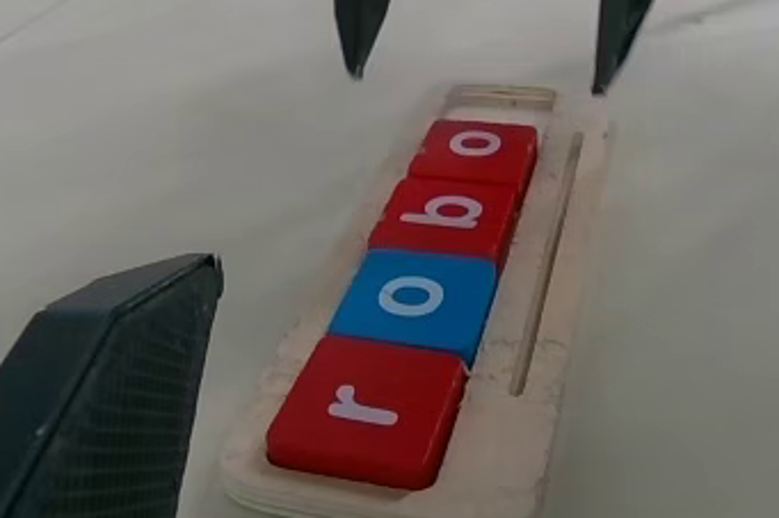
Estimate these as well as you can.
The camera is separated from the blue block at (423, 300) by 19 centimetres.
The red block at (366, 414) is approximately 3 centimetres in width.
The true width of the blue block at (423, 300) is 3 centimetres.
